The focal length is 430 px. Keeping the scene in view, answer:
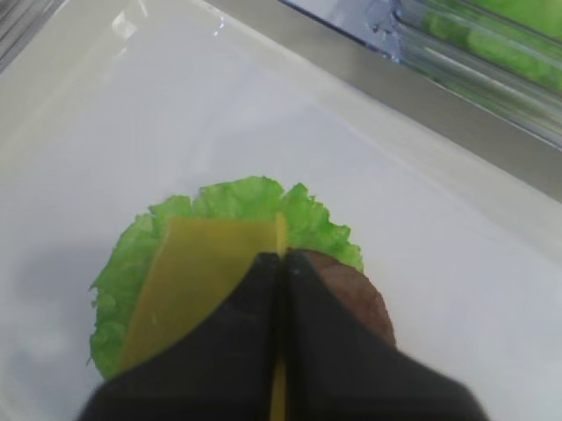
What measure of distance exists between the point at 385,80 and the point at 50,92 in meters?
0.19

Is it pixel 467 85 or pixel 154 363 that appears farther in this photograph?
pixel 467 85

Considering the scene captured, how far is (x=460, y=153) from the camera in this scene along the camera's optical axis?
0.664 feet

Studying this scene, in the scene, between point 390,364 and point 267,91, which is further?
point 267,91

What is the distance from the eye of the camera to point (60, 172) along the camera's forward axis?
0.776ft

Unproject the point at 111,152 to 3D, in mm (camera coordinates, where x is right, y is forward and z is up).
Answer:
(-94, 235, 25)

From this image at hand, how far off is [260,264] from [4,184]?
202 mm

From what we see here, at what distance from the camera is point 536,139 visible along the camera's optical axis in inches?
6.97

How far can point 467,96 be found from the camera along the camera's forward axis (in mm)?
183

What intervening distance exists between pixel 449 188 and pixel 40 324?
20.7 centimetres

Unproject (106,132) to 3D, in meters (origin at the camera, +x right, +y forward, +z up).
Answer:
(-0.098, 0.239, 0.036)

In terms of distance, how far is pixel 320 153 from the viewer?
21.4 centimetres

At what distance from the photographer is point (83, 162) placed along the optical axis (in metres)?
0.24

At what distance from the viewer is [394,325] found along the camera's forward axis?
7.30 inches

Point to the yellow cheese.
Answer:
(189, 281)

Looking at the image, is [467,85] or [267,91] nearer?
[467,85]

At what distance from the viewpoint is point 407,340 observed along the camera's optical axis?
183 mm

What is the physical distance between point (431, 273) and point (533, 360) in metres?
0.05
